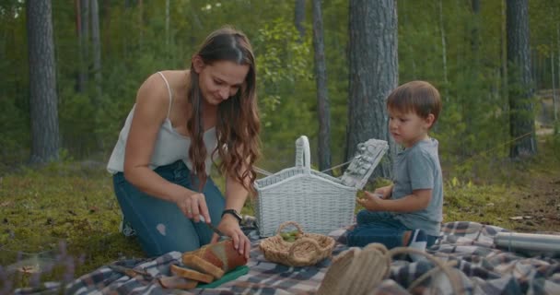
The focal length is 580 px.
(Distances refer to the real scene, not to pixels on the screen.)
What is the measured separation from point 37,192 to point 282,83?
7.95 meters

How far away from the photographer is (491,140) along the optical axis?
12.1 metres

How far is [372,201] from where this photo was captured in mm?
3564

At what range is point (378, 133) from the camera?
20.6 ft

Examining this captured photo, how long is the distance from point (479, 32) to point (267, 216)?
13.1m

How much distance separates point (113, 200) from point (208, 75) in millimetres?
3150

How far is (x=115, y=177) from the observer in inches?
154

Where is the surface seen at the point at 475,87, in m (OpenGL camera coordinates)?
(4.15, 1.28, -12.39)

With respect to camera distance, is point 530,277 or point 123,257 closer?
point 530,277

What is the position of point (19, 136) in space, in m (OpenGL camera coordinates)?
(-6.11, 0.25, -13.71)

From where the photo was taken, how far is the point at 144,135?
3416 mm

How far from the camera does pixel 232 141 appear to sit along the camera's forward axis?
3693 mm

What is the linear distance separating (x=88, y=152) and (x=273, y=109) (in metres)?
5.79

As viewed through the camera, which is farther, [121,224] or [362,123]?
[362,123]

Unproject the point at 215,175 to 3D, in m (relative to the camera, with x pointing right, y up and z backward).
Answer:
(-1.19, -0.52, -10.90)

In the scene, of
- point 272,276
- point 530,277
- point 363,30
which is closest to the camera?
point 530,277

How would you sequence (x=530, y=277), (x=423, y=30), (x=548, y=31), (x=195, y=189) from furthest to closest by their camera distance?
(x=548, y=31)
(x=423, y=30)
(x=195, y=189)
(x=530, y=277)

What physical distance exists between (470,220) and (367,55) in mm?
2287

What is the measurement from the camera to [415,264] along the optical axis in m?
2.85

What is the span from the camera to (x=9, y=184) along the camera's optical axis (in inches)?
314

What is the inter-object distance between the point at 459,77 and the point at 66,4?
43.3 feet

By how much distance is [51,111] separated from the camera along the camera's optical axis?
11469 millimetres
